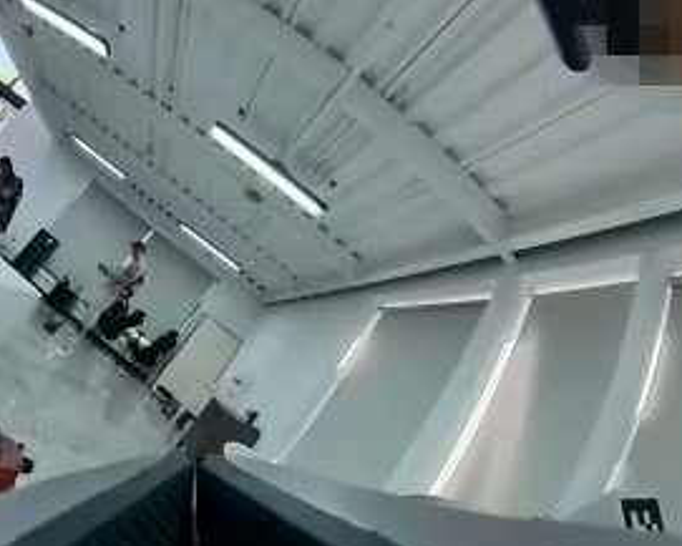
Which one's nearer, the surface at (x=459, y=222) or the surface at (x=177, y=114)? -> Pretty sure it's the surface at (x=459, y=222).
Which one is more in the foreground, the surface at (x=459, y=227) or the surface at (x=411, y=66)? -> That's the surface at (x=411, y=66).
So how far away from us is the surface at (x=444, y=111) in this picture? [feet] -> Looks like 7.6 feet.
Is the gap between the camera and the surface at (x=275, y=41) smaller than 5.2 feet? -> No.
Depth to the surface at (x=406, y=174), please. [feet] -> About 9.7 feet.
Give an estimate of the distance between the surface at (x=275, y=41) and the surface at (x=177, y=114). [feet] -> 6.9 feet or so.
